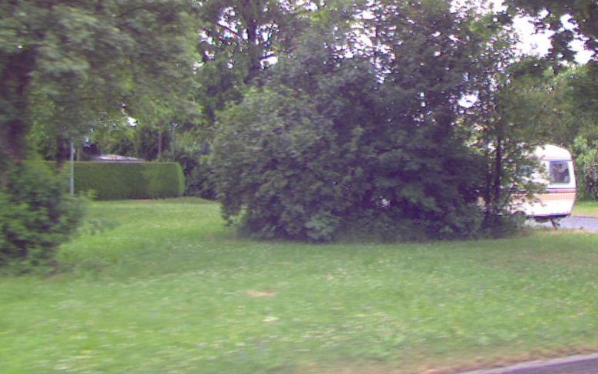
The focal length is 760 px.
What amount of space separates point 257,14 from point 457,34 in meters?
28.8

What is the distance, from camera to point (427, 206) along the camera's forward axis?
15.6 m

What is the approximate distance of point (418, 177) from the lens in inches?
601

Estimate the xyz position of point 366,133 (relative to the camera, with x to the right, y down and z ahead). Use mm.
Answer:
(1387, -1061, 15396)

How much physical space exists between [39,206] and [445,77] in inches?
311

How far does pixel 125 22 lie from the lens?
457 inches

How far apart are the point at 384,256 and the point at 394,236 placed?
3.60m

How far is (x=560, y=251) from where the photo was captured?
455 inches

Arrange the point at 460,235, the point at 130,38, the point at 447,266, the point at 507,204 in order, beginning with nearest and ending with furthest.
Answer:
the point at 447,266
the point at 130,38
the point at 460,235
the point at 507,204

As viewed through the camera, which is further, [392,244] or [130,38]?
[392,244]

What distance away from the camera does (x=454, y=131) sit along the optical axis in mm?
16039

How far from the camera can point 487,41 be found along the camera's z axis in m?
16.4

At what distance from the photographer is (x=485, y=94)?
16.0 m

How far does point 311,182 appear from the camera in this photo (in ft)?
49.3

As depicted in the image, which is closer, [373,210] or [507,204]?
[373,210]

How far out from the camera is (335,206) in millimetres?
15849

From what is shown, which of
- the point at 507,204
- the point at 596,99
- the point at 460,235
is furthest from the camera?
the point at 507,204

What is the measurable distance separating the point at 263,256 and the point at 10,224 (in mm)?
3603

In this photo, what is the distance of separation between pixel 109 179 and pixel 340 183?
2362 cm

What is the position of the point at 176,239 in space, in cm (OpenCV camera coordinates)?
(-228, 94, 1420)

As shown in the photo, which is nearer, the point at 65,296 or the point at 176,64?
the point at 65,296

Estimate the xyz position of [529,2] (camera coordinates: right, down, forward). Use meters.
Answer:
(3.30, -2.53, 10.66)

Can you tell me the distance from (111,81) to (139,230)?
19.5 ft
